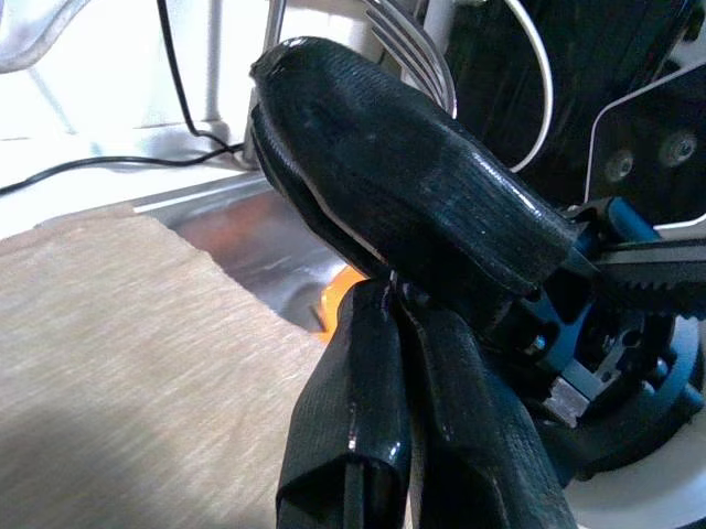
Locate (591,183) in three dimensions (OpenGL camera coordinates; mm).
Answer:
(69, 24, -132)

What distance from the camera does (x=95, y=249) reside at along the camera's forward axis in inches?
12.99

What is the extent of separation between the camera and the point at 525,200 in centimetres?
7.5

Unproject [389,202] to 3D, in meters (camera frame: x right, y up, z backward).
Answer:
(0.005, 0.010, -0.075)

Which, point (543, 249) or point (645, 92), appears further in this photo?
point (645, 92)

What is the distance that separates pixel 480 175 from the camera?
7.4 cm

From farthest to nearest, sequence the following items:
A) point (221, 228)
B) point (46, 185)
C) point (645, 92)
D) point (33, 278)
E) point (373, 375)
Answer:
point (221, 228) → point (46, 185) → point (33, 278) → point (645, 92) → point (373, 375)

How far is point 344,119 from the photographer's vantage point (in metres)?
0.08

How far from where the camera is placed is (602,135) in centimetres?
13.0

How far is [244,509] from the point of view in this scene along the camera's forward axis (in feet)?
0.69

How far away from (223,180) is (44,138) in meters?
0.17

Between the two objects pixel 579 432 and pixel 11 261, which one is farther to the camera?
pixel 11 261

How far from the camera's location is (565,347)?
0.09m

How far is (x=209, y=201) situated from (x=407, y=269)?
1.369 ft

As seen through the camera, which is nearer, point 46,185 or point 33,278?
point 33,278

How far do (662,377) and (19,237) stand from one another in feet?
1.27

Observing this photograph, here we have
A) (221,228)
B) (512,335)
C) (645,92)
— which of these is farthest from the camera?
(221,228)

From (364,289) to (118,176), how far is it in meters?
0.43

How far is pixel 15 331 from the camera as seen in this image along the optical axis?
10.09 inches

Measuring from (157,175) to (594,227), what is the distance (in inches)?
18.16

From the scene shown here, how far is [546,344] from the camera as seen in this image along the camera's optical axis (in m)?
0.09

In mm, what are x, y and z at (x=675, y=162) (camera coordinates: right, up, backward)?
(81, 26, -114)
